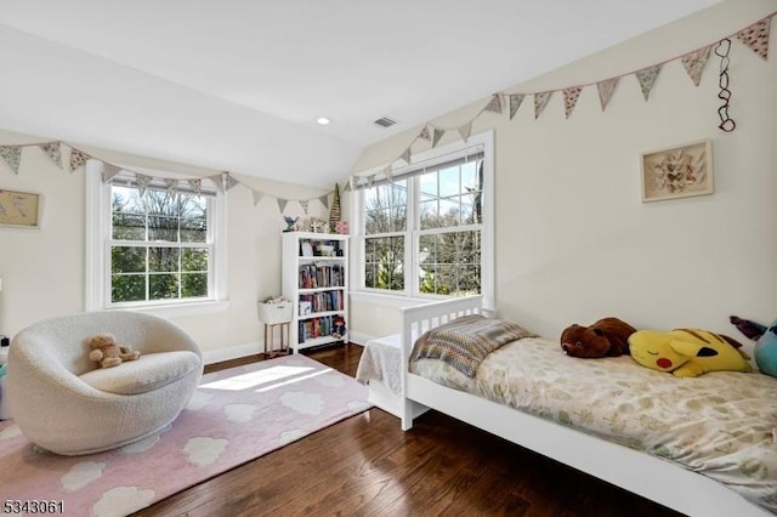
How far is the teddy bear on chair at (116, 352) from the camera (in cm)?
205.9
